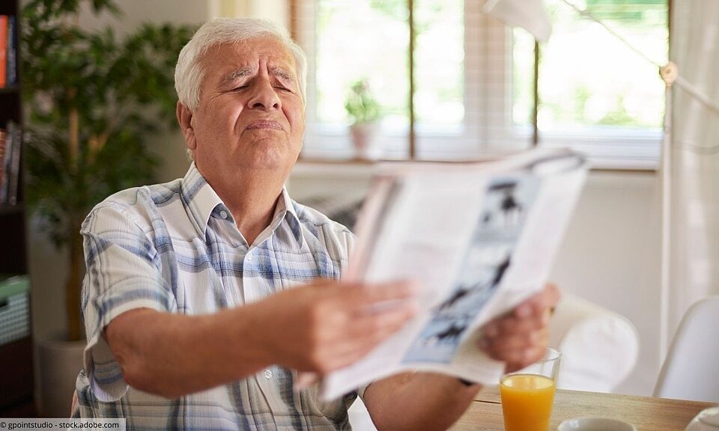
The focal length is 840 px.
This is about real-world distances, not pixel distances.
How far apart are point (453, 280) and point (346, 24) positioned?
300 centimetres

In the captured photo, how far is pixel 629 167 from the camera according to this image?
10.7ft

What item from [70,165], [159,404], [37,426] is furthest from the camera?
[70,165]

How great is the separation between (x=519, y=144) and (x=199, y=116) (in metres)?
2.14

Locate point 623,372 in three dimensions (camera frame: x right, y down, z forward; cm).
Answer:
(82, 49, 259)

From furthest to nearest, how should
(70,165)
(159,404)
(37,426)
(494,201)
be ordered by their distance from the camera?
(70,165), (37,426), (159,404), (494,201)

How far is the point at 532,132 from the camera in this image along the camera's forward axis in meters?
3.41

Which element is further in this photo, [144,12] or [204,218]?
[144,12]

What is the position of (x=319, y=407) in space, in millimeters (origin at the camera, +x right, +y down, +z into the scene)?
(-68, 328, 1430)

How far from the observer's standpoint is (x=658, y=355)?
2664 millimetres

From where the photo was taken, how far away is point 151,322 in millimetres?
1025

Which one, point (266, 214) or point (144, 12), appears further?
point (144, 12)

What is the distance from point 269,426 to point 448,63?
7.95 feet

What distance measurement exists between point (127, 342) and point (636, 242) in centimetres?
262

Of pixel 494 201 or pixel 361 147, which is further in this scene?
pixel 361 147

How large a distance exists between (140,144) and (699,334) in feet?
7.73

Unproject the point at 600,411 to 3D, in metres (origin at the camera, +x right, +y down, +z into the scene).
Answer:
(0.41, 0.34, 1.43)

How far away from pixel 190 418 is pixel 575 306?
161 centimetres

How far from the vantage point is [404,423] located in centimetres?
133

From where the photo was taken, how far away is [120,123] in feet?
11.3

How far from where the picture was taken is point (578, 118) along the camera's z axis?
339 centimetres

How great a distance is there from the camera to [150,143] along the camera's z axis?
359cm

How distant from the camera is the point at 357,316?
0.78 metres
